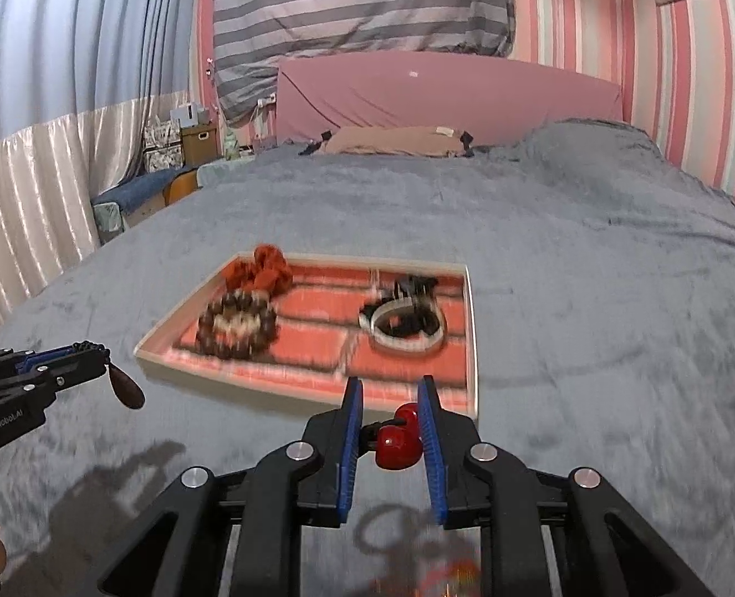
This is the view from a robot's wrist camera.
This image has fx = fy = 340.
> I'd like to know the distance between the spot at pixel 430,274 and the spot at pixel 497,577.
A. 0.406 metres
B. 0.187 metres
A.
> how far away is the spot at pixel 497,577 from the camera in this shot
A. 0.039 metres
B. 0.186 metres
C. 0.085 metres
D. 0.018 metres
A.
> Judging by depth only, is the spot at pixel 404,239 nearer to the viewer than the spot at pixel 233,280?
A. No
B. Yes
A.
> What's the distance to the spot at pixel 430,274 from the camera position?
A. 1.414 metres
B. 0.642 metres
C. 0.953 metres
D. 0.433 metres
D.
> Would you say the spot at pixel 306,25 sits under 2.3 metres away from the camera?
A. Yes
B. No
A.
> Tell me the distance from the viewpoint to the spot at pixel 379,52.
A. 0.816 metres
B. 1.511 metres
B.
